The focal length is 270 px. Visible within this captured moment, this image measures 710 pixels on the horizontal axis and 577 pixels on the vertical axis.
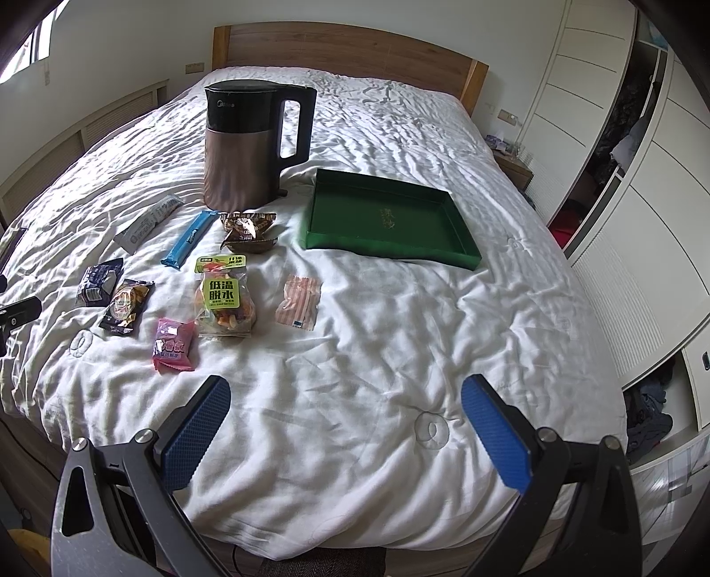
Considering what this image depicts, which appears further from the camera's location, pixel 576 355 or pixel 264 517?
pixel 576 355

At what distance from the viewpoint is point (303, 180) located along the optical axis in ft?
1.770

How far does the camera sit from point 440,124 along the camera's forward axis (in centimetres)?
115.2

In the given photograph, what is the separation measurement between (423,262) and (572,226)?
1.788m

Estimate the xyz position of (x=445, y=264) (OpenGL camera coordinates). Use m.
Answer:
(0.167, 0.055, -0.436)

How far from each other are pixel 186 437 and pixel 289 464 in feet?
0.609

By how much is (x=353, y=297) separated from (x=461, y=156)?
2.660ft

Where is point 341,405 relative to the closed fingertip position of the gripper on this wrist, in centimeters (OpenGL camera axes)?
(-0.6, -7.3, -13.5)

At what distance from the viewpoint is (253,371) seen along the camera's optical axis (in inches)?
10.79

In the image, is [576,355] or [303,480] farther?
[576,355]

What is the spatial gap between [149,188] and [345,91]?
1.196 m

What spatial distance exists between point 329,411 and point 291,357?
0.074m

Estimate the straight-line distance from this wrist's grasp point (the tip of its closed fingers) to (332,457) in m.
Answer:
0.154

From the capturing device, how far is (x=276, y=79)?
1079mm

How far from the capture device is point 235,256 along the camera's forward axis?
35.0 cm

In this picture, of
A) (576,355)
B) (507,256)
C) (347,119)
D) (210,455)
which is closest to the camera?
(210,455)

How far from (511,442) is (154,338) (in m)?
0.357

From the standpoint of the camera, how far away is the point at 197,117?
751 millimetres

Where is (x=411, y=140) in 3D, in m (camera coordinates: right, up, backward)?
(0.225, 0.543, -0.817)

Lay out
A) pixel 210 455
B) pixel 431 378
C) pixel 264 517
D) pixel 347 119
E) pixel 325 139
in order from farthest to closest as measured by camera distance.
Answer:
1. pixel 347 119
2. pixel 325 139
3. pixel 431 378
4. pixel 210 455
5. pixel 264 517

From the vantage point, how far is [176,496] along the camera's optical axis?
174mm

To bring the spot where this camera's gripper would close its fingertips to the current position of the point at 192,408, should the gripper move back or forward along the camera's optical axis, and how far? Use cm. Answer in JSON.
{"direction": "back", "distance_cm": 4.9}

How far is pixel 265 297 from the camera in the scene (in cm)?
34.0

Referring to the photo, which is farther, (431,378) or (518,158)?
(518,158)

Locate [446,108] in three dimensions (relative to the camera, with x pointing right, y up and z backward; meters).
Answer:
(0.547, 1.030, -1.162)

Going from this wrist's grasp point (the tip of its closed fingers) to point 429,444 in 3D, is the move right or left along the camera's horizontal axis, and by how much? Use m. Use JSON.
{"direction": "right", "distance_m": 0.090}

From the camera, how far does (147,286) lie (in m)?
0.306
